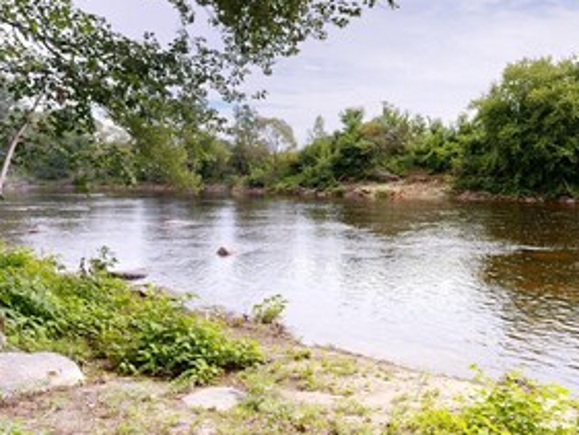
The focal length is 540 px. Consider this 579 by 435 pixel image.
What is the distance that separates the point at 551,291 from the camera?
1074cm

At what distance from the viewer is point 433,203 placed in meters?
37.9

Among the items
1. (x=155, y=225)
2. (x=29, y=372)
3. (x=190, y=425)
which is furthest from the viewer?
(x=155, y=225)

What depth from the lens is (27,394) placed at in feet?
16.7

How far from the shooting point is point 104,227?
26.0 metres

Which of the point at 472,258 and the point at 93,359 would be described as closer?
the point at 93,359

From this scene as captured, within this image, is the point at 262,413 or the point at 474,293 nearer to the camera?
the point at 262,413

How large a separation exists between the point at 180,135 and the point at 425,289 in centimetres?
668

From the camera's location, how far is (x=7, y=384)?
5.19 meters

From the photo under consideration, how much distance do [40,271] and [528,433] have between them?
8.23 meters

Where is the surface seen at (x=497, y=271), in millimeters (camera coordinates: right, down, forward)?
(5422, 1435, 13214)

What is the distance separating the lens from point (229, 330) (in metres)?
8.72

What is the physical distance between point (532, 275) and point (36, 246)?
1609cm

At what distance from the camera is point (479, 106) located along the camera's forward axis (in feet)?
146

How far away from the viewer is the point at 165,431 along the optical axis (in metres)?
4.16

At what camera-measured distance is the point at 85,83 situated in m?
6.87

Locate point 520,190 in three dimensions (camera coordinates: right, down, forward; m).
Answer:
(17.84, -2.00, 38.57)

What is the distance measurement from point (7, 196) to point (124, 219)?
21363mm

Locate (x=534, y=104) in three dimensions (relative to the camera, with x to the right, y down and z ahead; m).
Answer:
(18.49, -8.60, 37.07)

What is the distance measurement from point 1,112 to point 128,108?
159 cm

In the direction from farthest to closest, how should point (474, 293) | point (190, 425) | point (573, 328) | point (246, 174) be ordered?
point (246, 174)
point (474, 293)
point (573, 328)
point (190, 425)

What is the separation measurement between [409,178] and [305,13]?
139 ft

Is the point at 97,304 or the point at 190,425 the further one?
the point at 97,304
